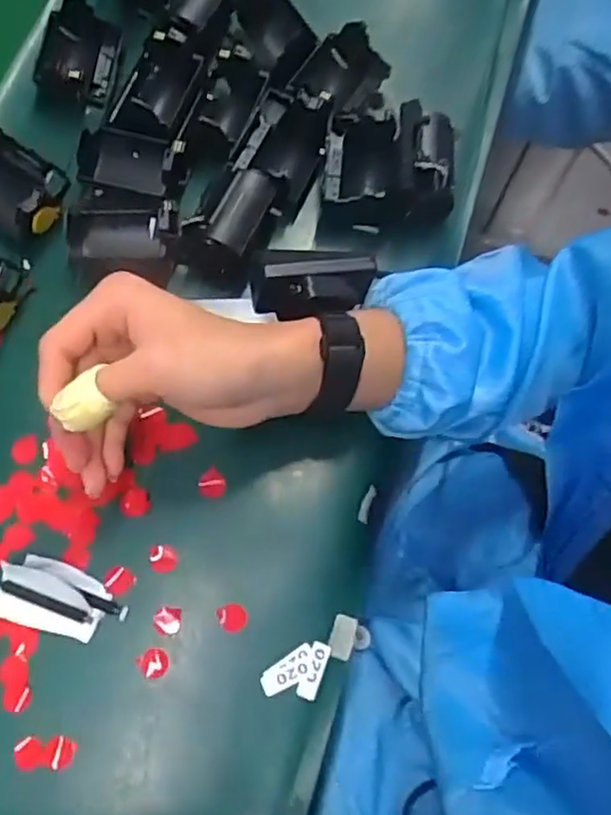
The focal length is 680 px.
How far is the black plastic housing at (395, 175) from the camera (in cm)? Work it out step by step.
Endpoints: (323, 165), (454, 165)
Real size: about 9.0 cm
Apparent size = 454 - 323 = 131 px
Distance = focal length * real size / apparent size = 680 * 9.0 / 131 = 46.7 cm
